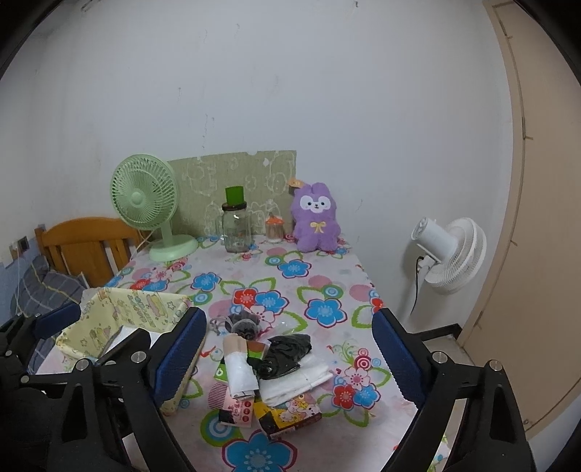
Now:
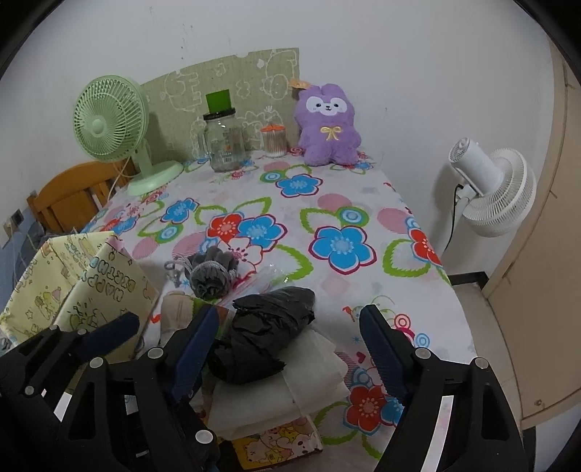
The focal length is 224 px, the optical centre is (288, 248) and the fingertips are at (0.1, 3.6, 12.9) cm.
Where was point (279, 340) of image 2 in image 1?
[297, 355]
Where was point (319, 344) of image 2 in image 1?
[317, 360]
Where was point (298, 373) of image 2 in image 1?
[309, 370]
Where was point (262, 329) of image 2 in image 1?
[289, 349]
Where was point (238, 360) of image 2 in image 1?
[279, 363]
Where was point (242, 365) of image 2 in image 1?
[281, 366]
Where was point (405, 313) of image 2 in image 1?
[365, 347]
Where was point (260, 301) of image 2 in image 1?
[284, 338]
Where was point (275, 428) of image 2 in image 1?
[296, 402]
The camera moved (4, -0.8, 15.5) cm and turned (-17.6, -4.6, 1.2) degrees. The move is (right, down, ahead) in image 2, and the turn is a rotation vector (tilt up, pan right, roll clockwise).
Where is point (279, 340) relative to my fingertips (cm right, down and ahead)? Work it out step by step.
Same point in image 1: (297, 355)
Lens distortion: too large to triangulate
Depth ≈ 12.7 cm
Right of the camera ≈ -0.5 cm
Down from the camera ≈ 5.5 cm
Offset = (right, down, depth) − fingertips = (-0.5, 5.5, 12.7) − (0.1, 3.6, 12.9) = (-0.6, 1.9, -0.2) cm
If I closed now, would that point be between the fingertips? maybe
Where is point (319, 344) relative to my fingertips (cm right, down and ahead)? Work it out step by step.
Same point in image 1: (317, 360)
Lens distortion: too large to triangulate
Depth ≈ 13.4 cm
Right of the camera ≈ 2.0 cm
Down from the camera ≈ 6.1 cm
Offset = (right, down, depth) − fingertips = (2.0, 6.1, 13.4) − (0.1, 3.6, 12.9) = (1.9, 2.5, 0.5) cm
If I closed now, would that point be between the fingertips? no
